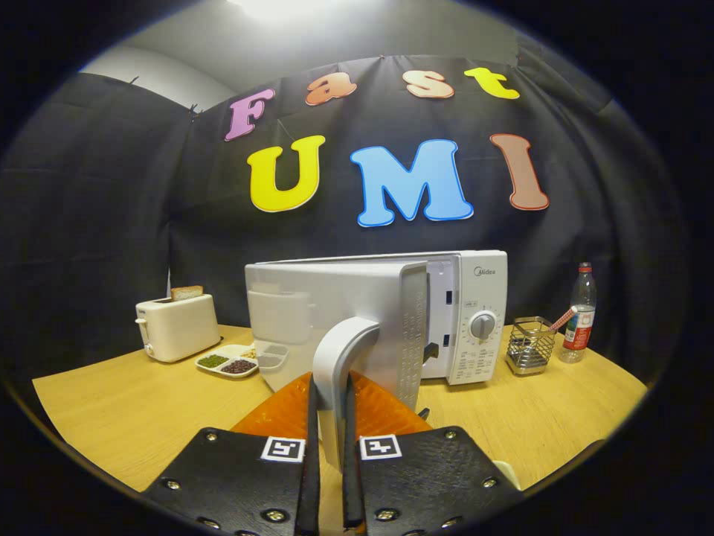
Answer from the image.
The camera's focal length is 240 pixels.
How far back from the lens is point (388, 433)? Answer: The camera is 7.2 cm from point (388, 433).
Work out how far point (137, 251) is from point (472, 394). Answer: Straight line: 112.7 cm.
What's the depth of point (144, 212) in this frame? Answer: Around 67.3 cm.
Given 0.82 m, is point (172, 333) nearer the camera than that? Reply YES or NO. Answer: YES
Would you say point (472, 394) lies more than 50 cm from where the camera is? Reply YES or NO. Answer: NO
